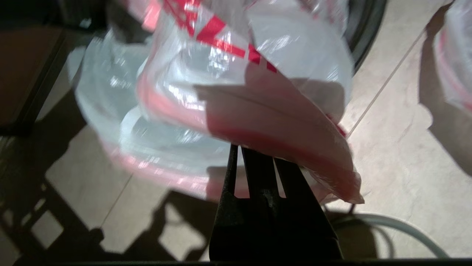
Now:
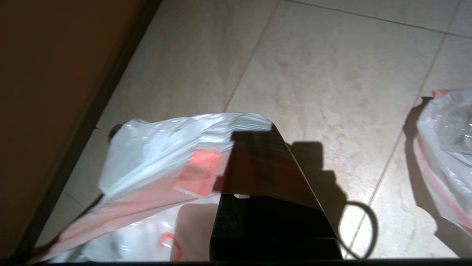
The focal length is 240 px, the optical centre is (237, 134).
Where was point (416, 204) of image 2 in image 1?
[419, 101]
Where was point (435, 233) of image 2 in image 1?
[428, 128]
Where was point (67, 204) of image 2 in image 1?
[67, 85]
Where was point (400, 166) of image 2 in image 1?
[413, 65]
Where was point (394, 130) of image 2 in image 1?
[416, 29]
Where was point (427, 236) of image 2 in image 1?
[421, 130]
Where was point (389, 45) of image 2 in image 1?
out of view
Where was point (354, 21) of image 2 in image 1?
out of view
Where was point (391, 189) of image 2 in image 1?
[398, 86]
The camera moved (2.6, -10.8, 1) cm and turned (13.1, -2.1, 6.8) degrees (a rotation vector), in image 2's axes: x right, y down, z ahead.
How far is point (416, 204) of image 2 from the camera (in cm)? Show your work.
In image 1: (419, 101)
Lens distortion: small
Corrected for the turn = (419, 101) rotated by (-13.1, 2.1, -6.8) degrees = (428, 134)
Disparity in y = 134 - 204 = -70 px
Pixels from centre = 134 - 134 = 0 px
Depth = (focal length · move down - pixels from centre · move ahead) / disparity = (240 · (-10.8) - 0 · 1) / (-70) = (-2592 - 0) / (-70) = -2592 / (-70) = 37.0 cm
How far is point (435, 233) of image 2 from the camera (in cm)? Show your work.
In image 1: (428, 128)
Lens distortion: small
Corrected for the turn = (428, 128) rotated by (-13.1, 2.1, -6.8) degrees = (446, 160)
Disparity in y = 160 - 233 = -73 px
Pixels from centre = 160 - 134 = 26 px
Depth = (focal length · move down - pixels from centre · move ahead) / disparity = (240 · (-10.8) - 26 · 1) / (-73) = (-2592 - 26) / (-73) = -2618 / (-73) = 35.9 cm
